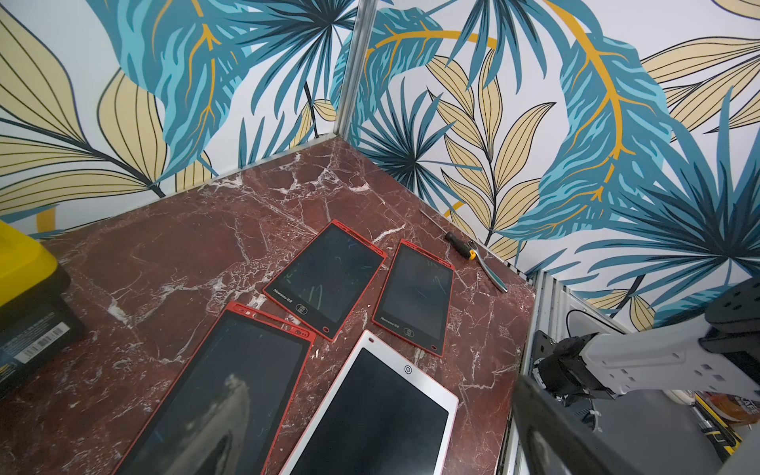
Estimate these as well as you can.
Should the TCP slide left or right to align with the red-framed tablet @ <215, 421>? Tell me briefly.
Horizontally, the red-framed tablet @ <215, 421> is offset from the gripper to the left.
